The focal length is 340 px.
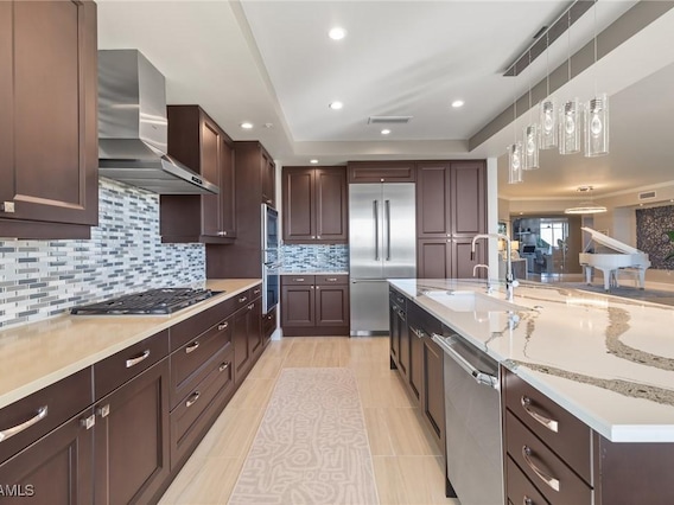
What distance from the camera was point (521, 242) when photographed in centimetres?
1194

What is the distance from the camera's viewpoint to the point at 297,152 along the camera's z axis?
14.8 feet

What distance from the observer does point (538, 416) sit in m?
0.91

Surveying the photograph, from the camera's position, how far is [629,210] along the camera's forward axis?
32.3 feet

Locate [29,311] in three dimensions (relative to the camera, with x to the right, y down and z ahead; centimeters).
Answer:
(-143, 27, 157)

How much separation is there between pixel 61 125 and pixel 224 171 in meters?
2.26

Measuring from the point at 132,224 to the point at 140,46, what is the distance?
116 cm

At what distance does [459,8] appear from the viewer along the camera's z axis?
2033 mm

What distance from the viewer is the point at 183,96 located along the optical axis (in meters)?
2.70

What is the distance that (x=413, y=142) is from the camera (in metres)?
4.55

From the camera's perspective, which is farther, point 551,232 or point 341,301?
point 551,232

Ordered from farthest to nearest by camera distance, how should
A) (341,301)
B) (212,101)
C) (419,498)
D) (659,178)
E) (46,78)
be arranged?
(659,178)
(341,301)
(212,101)
(419,498)
(46,78)

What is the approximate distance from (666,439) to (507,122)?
357cm

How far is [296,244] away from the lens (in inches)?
204

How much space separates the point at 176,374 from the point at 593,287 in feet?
32.1

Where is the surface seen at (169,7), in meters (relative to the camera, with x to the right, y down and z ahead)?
(-0.82, -1.20, 1.66)

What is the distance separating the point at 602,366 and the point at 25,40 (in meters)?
2.10

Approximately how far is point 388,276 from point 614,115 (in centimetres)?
320

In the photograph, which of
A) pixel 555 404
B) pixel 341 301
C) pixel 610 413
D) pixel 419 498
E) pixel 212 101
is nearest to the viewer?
pixel 610 413

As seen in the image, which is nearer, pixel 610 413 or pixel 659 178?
pixel 610 413

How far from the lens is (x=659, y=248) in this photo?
9.12 m

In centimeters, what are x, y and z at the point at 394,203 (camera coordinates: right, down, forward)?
(80, -69, 483)

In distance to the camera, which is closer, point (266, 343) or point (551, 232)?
point (266, 343)
